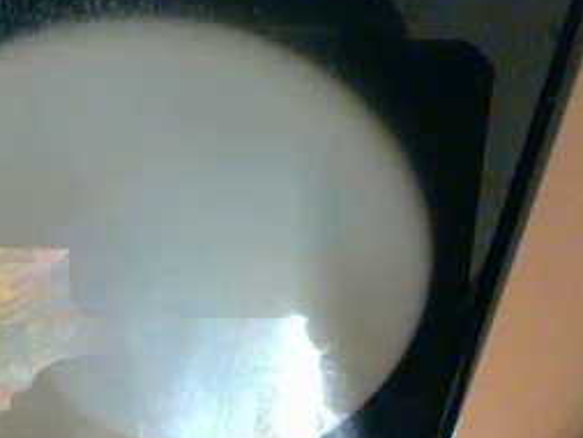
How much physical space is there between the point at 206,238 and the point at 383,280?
19 mm

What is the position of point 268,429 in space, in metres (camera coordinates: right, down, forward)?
(-0.003, 0.024, 0.087)

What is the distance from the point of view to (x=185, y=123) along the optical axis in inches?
2.72

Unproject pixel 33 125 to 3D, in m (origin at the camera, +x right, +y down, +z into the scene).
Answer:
(-0.024, -0.009, 0.066)

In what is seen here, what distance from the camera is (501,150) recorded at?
7.6cm

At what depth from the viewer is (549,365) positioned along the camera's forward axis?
3.173ft

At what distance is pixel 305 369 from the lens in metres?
0.084

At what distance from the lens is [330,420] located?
88mm

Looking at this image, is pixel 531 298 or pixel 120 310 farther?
pixel 531 298

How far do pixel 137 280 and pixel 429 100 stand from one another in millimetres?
33

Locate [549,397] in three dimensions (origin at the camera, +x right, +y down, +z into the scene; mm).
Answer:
(304, 217, 983)

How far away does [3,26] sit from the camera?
0.062 metres

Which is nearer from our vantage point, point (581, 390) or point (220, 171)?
point (220, 171)

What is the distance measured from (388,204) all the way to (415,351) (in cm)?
1.8

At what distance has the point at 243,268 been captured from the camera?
0.077 m

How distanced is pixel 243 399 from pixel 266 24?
0.042 meters

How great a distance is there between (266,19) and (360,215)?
0.022 m

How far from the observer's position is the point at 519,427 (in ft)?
3.285

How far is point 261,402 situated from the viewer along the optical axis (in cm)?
8.5
